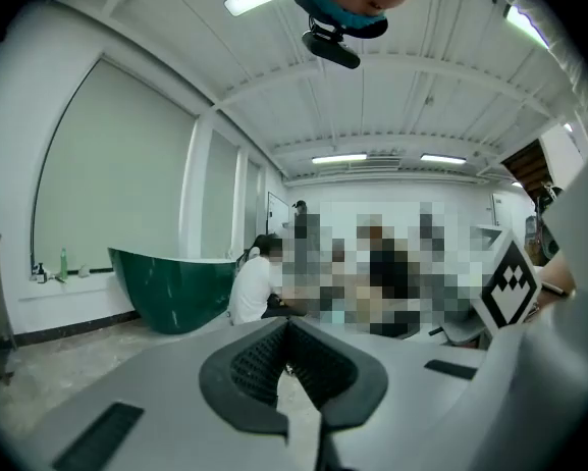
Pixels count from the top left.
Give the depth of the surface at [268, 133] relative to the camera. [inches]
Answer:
112.8 inches.
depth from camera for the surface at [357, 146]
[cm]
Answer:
279.9 centimetres or so.
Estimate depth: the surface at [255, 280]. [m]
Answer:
Depth: 1.141 metres.
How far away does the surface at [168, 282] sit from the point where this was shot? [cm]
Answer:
Its depth is about 85.2 centimetres.
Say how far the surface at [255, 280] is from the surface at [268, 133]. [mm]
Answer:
Just about 3036 millimetres.
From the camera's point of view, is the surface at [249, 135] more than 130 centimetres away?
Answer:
Yes.
